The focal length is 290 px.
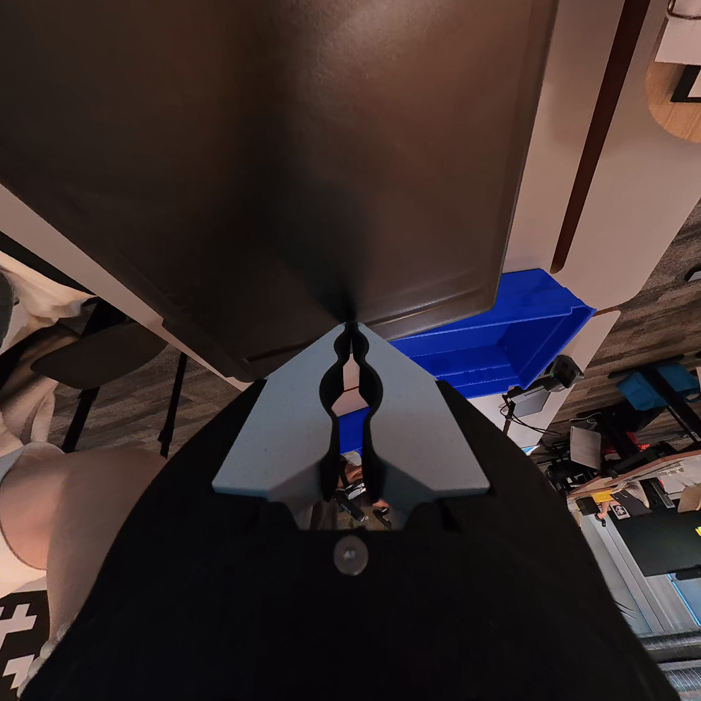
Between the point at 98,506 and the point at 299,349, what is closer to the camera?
the point at 299,349

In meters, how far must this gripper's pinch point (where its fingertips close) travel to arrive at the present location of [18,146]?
0.12

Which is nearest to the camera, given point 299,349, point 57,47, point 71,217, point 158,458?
point 57,47

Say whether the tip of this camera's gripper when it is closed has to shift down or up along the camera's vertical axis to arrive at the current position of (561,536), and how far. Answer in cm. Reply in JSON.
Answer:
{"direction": "down", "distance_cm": 5.0}

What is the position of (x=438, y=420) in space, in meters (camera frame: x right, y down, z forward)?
(0.024, 0.019, 0.081)

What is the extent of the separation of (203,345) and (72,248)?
294 mm

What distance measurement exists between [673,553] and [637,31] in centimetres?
688.6

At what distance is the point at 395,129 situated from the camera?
9.0cm

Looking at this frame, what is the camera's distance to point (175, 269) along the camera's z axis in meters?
0.11

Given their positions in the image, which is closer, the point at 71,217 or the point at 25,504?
the point at 71,217

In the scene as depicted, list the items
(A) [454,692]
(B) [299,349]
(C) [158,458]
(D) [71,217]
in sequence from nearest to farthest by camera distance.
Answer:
(A) [454,692] → (D) [71,217] → (B) [299,349] → (C) [158,458]

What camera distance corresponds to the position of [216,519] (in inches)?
2.28

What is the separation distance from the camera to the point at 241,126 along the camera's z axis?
0.271 ft

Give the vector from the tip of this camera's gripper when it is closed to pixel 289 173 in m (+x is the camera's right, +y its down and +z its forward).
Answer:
(-0.020, -0.042, -0.059)

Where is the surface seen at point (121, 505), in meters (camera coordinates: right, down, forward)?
(-0.156, 0.105, 0.200)

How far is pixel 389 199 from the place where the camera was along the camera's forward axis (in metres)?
0.11

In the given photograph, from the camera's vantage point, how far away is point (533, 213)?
0.37m

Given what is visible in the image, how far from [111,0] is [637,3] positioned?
1.242ft

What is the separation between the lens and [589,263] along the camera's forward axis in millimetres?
453

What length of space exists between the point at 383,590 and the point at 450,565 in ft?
0.04

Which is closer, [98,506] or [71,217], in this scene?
[71,217]

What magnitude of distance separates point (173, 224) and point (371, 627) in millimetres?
120

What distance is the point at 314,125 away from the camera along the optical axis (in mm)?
85

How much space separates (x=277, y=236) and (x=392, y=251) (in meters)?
0.05

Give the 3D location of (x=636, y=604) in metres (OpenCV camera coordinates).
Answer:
(4.447, 3.943, 4.566)

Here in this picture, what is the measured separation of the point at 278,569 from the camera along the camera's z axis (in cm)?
4.8

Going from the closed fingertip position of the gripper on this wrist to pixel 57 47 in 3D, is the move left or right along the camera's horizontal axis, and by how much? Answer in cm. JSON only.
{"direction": "left", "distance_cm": 6.5}
